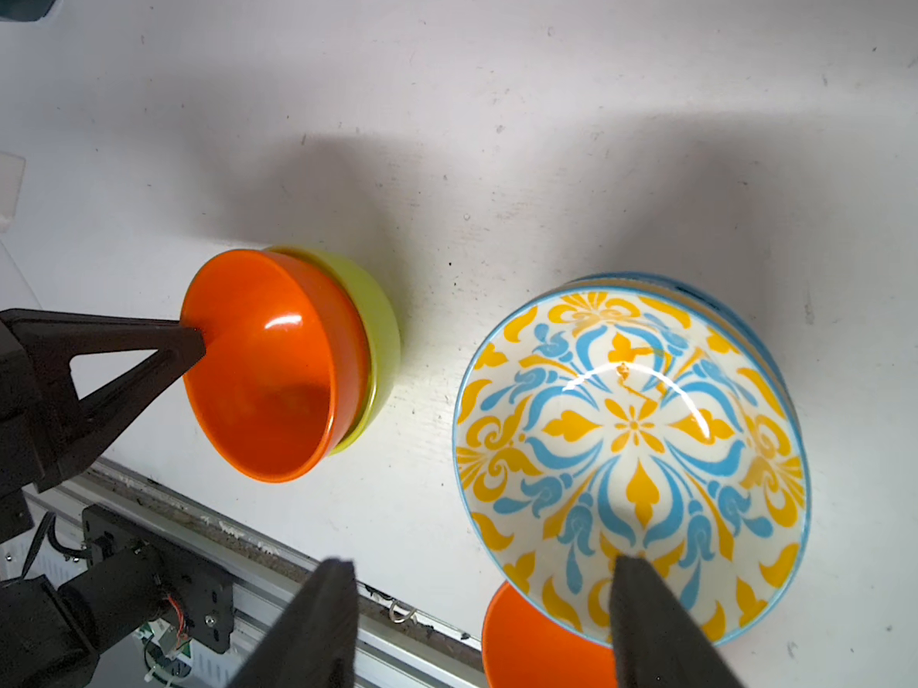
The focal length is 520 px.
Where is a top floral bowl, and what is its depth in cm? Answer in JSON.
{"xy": [626, 425], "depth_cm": 21.9}
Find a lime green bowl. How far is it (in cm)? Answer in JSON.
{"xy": [373, 306], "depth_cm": 27.8}
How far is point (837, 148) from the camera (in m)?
0.215
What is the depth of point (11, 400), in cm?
18.9
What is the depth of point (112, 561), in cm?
44.8
